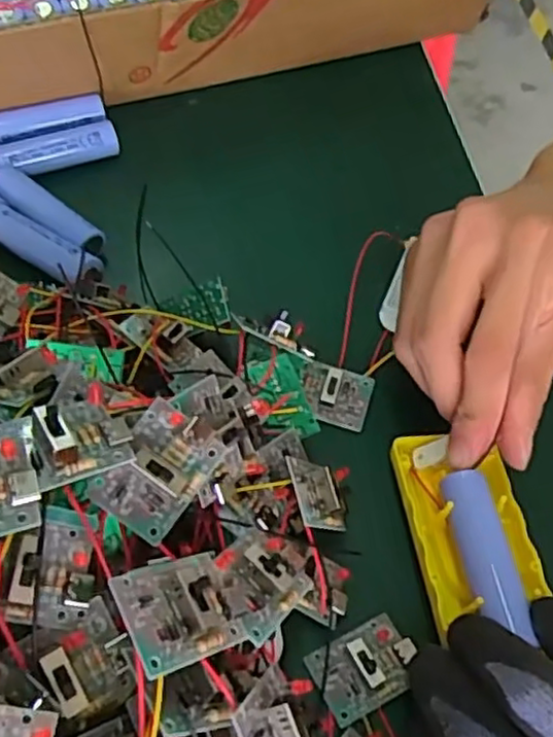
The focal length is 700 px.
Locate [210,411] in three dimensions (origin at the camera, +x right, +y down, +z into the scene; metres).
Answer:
(-0.021, 0.014, 0.221)

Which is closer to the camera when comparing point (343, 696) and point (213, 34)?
point (343, 696)

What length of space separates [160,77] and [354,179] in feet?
0.43

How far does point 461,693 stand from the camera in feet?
0.69

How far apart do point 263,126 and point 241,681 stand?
0.33 meters

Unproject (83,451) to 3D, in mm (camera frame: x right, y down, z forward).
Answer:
(-52, 22, 188)

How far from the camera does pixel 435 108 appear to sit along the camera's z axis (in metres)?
0.47

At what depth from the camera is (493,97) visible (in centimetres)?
166.6

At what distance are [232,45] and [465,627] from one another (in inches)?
12.63

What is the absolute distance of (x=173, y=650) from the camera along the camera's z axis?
171 millimetres

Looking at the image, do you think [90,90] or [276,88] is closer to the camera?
[90,90]

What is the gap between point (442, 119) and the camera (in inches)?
18.26

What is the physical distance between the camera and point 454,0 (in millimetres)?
438

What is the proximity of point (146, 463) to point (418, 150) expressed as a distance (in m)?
0.33

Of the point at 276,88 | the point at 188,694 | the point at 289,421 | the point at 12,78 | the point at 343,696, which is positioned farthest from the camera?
the point at 276,88

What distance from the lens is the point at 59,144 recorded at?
35.7 cm

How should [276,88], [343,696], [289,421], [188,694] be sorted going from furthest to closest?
[276,88], [289,421], [343,696], [188,694]

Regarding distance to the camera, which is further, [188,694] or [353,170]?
[353,170]

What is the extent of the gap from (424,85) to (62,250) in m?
0.28

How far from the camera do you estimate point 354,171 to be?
44.4 cm

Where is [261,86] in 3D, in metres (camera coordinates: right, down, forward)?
(-0.010, -0.173, 0.436)

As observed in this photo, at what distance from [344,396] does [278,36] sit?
22.5cm

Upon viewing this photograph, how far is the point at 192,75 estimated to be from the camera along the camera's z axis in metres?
0.40
